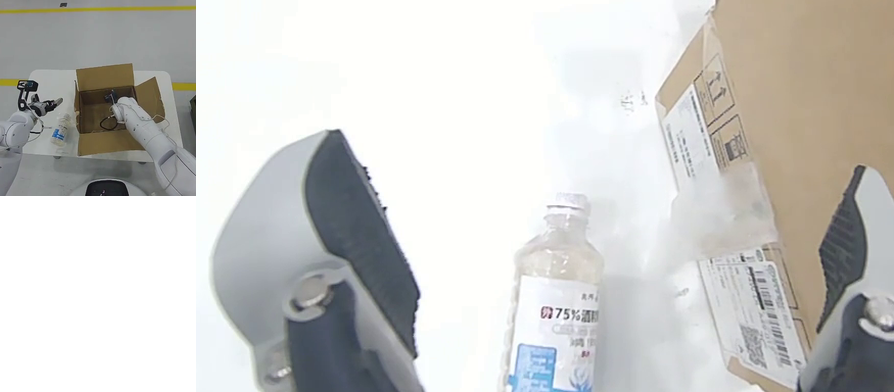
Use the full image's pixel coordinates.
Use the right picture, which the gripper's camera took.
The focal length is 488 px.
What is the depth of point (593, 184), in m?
0.406
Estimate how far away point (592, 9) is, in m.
0.444
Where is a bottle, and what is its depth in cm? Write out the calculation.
Location: (552, 334)
Endpoints: (508, 320), (598, 328)
Span in pixels = sqrt((598 - 508)^2 + (328 - 320)^2) = 90 px
Real span ≈ 6.1 cm
Depth = focal length * real span / span in pixels = 488 * 6.1 / 90 = 33.1 cm
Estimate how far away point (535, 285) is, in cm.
33.0
